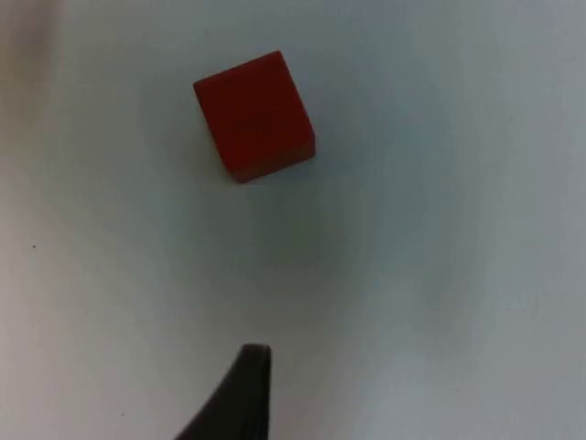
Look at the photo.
Width across the red cube, please.
(1) 96mm
(2) 47mm
2
